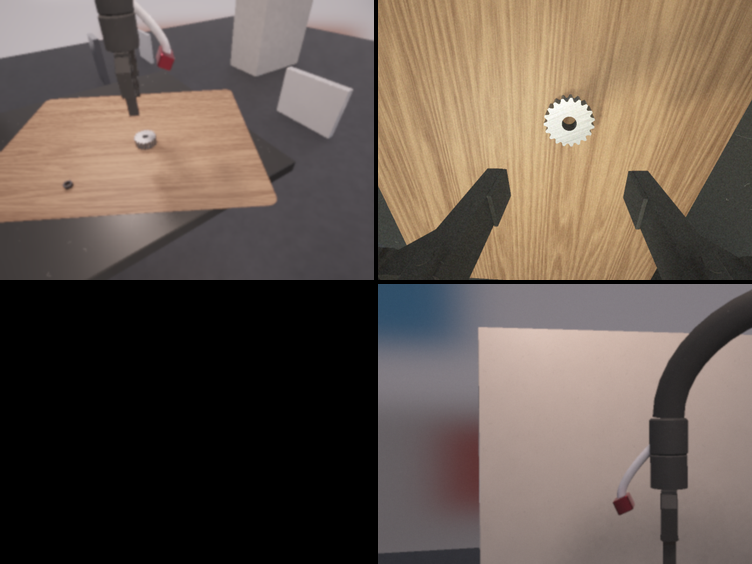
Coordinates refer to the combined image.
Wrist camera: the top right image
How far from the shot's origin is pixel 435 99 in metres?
0.17

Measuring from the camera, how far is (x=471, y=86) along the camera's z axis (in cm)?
16.9

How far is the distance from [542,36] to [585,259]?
33.4cm

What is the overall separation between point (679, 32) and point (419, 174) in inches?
12.81

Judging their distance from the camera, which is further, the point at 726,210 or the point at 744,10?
the point at 726,210

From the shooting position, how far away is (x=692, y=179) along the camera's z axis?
0.22m

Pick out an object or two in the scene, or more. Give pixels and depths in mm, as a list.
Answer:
- gear [572, 129]: 169 mm

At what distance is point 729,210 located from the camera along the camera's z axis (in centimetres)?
23.9

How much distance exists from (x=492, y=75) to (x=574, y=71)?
81mm

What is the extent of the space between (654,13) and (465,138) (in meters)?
0.22

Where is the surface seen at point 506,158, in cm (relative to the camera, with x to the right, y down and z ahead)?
(-7.1, 2.2, 20.4)

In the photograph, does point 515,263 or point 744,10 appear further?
point 515,263

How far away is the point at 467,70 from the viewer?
0.534 feet

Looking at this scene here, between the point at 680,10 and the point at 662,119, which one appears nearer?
the point at 680,10

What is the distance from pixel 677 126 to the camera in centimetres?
18.5

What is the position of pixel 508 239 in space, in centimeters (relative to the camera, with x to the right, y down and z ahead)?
(-9.0, 15.8, 26.9)

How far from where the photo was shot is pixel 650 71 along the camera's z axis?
0.16 meters

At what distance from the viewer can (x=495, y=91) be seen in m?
0.17
